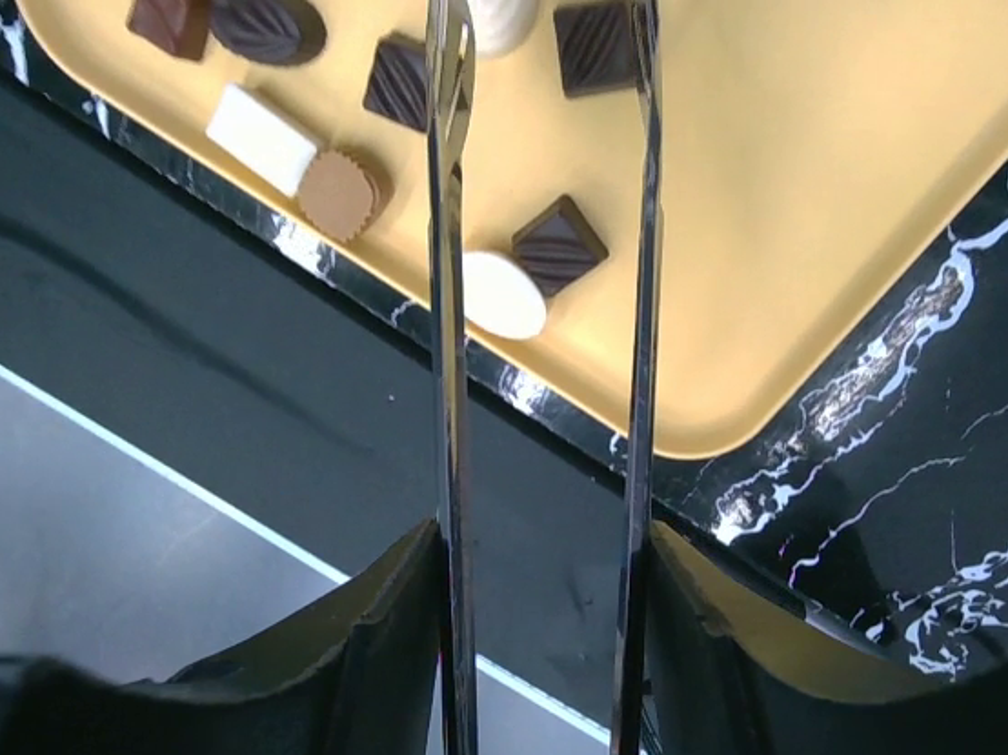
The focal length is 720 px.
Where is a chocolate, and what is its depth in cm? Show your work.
Location: (555, 246)
Endpoints: (527, 271), (589, 223)
Span in pixels = √((589 - 527)² + (271 - 223)²) = 78 px
Actual span ≈ 2.7 cm
Distance = focal length · actual span / span in pixels = 720 · 2.7 / 78 = 24.9 cm
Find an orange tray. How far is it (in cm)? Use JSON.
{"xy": [830, 128], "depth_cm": 22.9}
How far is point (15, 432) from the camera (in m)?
0.340
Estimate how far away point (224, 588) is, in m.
0.366
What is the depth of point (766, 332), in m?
0.263
